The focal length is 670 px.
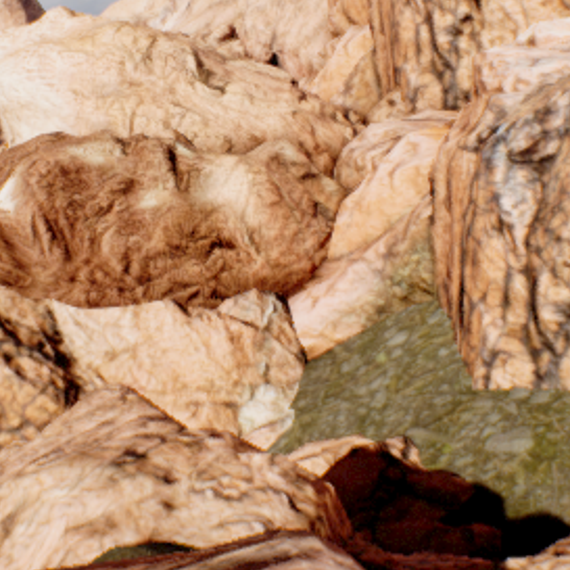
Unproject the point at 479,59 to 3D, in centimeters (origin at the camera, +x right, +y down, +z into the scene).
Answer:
(786, -929, 2666)

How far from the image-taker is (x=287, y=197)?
110 feet

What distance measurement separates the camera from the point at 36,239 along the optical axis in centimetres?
2832

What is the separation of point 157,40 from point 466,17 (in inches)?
740

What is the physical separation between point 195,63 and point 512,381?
2570cm

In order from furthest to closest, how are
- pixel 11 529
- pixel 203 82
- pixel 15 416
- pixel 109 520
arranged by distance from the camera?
pixel 203 82 → pixel 15 416 → pixel 11 529 → pixel 109 520

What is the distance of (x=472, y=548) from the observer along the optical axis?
1711 cm

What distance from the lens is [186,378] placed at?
2889cm

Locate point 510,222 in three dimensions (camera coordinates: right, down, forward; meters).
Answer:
(6.92, -2.14, 21.42)

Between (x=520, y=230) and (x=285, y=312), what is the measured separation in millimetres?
13754

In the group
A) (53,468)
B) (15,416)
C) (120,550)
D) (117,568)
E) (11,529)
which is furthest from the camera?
(15,416)

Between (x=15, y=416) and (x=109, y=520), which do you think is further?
(x=15, y=416)

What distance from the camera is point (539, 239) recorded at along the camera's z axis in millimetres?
20335

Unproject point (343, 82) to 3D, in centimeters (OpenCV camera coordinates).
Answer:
(500, -1769, 5603)

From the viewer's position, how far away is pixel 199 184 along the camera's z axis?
32.1 metres

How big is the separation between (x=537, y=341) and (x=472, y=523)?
5.89 metres

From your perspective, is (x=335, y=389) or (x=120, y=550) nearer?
(x=120, y=550)

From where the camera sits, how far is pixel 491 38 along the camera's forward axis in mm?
38583

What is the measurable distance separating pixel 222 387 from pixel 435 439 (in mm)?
9937

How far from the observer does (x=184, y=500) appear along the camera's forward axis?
7753 millimetres

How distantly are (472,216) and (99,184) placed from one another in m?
16.4

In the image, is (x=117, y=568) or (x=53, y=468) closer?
(x=117, y=568)

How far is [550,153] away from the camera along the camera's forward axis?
69.0ft
